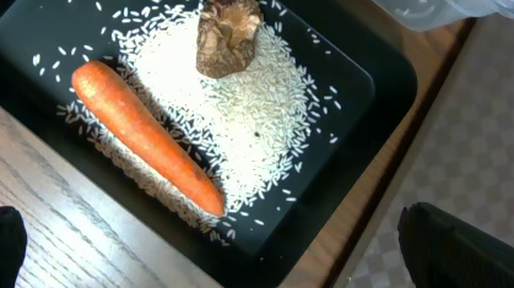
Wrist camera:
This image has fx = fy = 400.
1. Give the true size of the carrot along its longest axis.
0.129 m.
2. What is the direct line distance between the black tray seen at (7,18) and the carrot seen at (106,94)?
0.101 m.
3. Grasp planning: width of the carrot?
0.024 m.
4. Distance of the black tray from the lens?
0.284 m.
